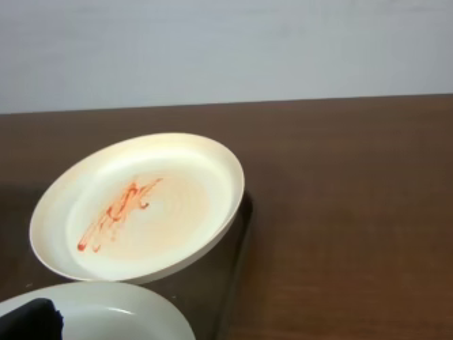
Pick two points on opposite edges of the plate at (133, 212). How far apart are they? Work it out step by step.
Real size ≈ 18.4 cm
Opposite edges: (34, 252), (241, 169)
Apparent size = sqrt((241 - 34)^2 + (252 - 169)^2) = 223 px
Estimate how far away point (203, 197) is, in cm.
40.9
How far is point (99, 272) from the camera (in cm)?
35.0
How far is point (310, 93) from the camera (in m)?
0.620
